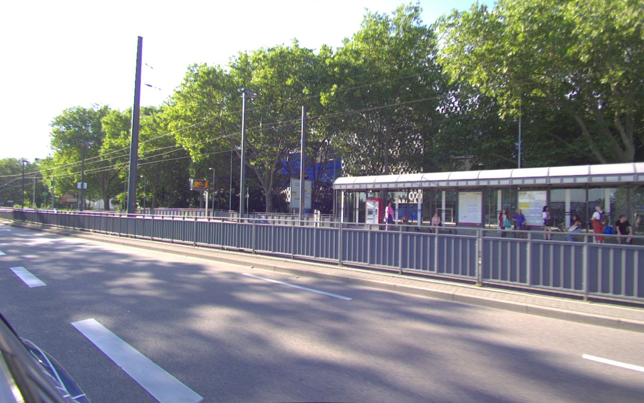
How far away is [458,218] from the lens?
17912mm

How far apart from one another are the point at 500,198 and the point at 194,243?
14.5 metres

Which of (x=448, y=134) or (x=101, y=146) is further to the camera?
(x=101, y=146)

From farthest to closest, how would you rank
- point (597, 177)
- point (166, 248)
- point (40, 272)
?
point (597, 177) → point (166, 248) → point (40, 272)

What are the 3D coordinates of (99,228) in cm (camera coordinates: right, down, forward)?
(-1010, 129, 1552)

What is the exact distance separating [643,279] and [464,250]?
2243 millimetres

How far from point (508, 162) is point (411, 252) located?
32362 millimetres

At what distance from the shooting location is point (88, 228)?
53.8ft

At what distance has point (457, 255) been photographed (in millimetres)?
5867

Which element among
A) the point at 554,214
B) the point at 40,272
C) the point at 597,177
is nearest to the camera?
the point at 40,272

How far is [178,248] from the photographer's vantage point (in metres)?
10.9

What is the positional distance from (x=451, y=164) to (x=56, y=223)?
29.3m

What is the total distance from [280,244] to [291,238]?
0.41 meters

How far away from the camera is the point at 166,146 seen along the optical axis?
4563 centimetres

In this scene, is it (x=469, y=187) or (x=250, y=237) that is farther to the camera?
(x=469, y=187)

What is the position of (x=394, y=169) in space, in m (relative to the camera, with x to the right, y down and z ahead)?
(11.56, -4.44, 50.12)

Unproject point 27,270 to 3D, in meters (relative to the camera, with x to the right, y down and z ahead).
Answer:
(-6.82, 1.60, 7.87)

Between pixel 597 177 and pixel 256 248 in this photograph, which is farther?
pixel 597 177

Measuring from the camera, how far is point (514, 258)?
5.36 meters

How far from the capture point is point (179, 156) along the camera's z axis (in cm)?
5504

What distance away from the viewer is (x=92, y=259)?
9539mm

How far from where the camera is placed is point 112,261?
907cm

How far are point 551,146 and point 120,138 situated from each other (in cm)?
6471
